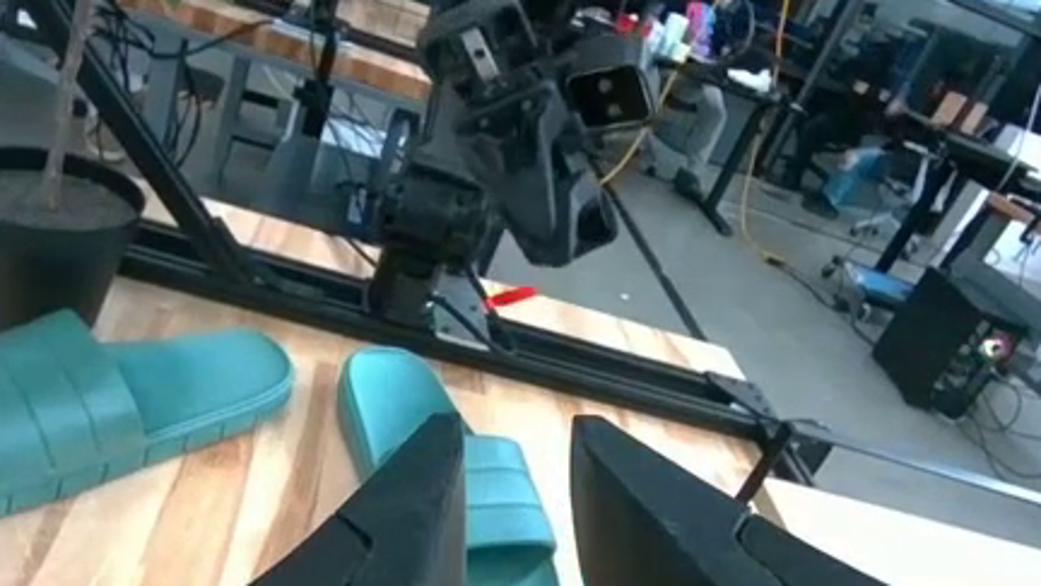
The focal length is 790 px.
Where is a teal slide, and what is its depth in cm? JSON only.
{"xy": [49, 411], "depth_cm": 40.8}
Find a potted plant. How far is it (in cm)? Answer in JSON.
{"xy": [44, 211], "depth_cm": 50.1}
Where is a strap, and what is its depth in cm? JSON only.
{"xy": [504, 512], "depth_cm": 46.1}
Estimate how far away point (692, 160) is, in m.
4.949
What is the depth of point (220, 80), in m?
2.908
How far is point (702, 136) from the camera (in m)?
4.852
